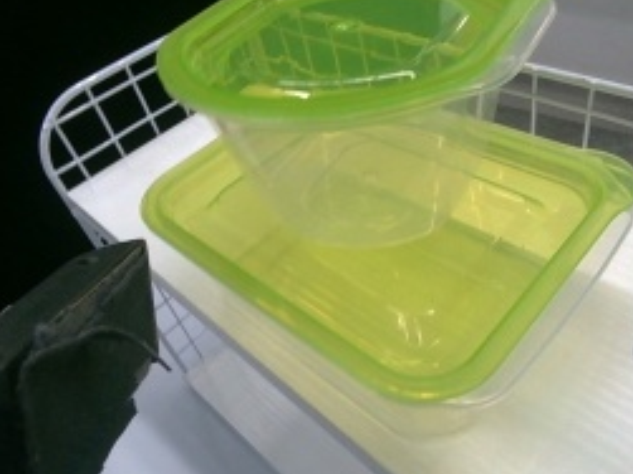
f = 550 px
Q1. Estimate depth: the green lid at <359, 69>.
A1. 19.5 cm

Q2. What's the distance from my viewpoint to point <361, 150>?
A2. 14.4 cm

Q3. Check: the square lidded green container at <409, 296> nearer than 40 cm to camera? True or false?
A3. True

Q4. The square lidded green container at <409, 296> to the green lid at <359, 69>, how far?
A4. 8.6 cm

